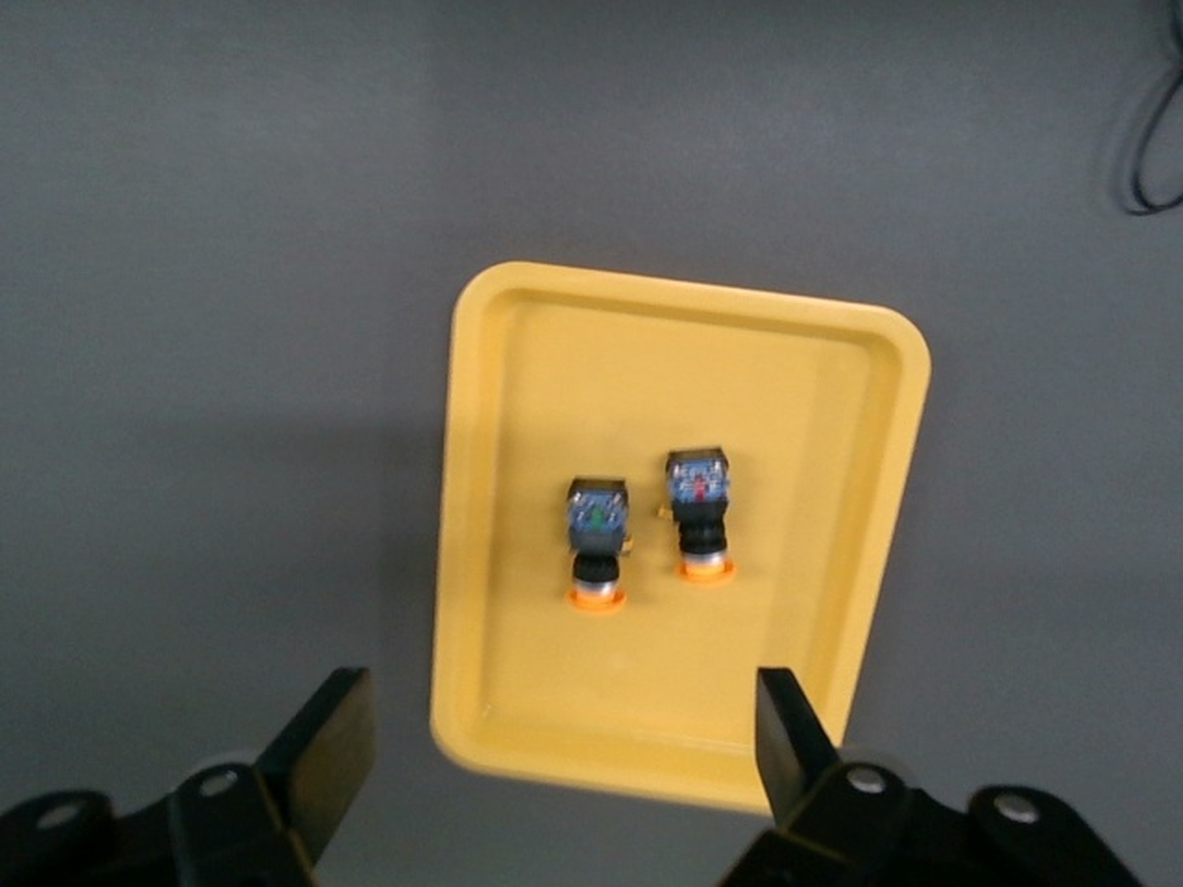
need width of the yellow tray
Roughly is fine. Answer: Around 10 inches
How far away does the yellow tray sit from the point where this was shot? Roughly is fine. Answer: Around 17 inches
